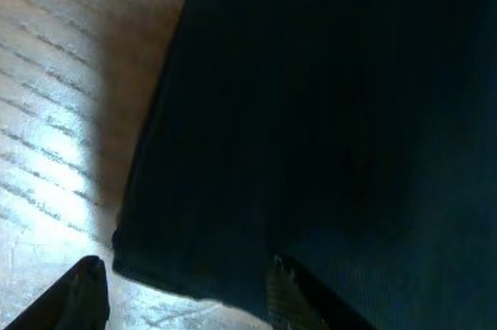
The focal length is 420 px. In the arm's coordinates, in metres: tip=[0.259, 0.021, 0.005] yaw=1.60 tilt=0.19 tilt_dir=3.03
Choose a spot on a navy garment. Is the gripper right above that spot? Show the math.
Navy garment: at (369, 137)
Spot straight below the gripper: (184, 238)
Error right in the picture ~ 0.047 m
Error up in the picture ~ 0.029 m
Picture right, in the arm's axes = (cos(yaw), sin(yaw)) = (cos(1.60), sin(1.60)) = (-0.029, 1.000)
Picture up, in the arm's axes = (-sin(yaw), cos(yaw)) = (-1.000, -0.029)
Move = error right * picture right + error up * picture up = 0.047 * (-0.029, 1.000) + 0.029 * (-1.000, -0.029) = (-0.030, 0.046) m
Target = tip + move = (0.259, 0.021) + (-0.030, 0.046) = (0.229, 0.067) m
Length of the move = sqrt((-0.030)**2 + 0.046**2) = 0.055 m
Lined up (within 0.02 m)? 0.055 >= 0.02, so no
